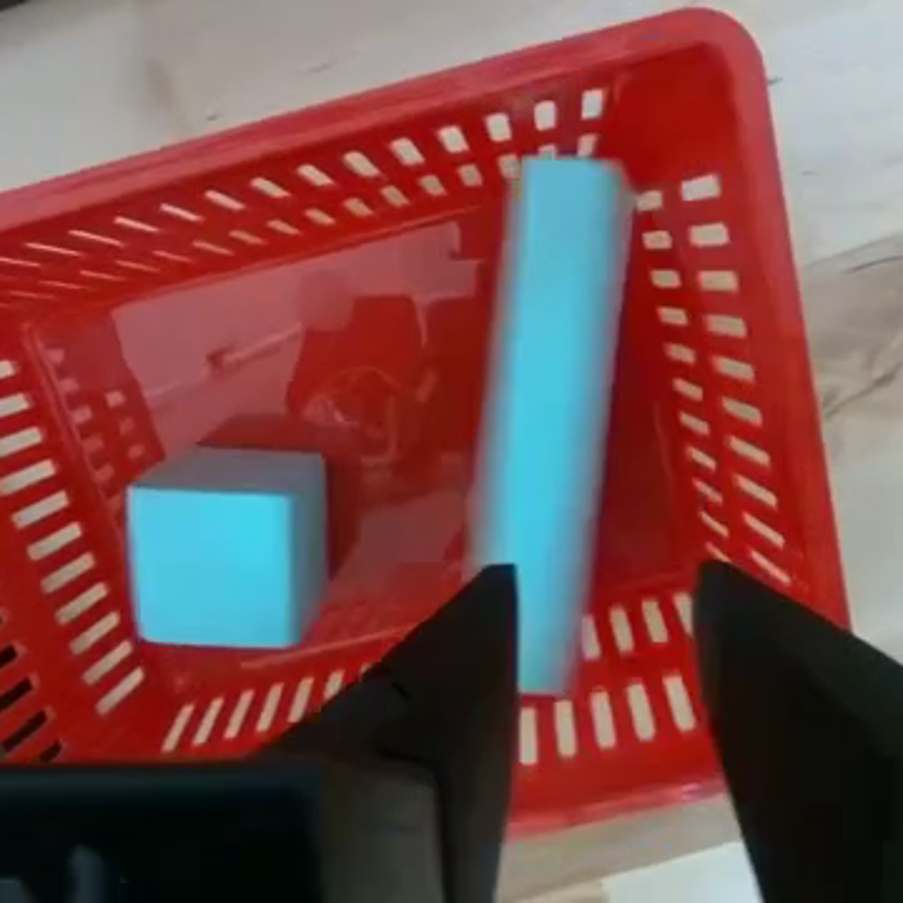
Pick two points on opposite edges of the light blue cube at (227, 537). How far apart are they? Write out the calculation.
Actual size ~ 3.9 cm
Edge pixels: (227, 450), (227, 645)
Apparent size = 645 - 450 = 195 px
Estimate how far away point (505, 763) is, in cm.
8.8
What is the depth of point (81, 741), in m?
0.16
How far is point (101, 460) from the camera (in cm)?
17.0
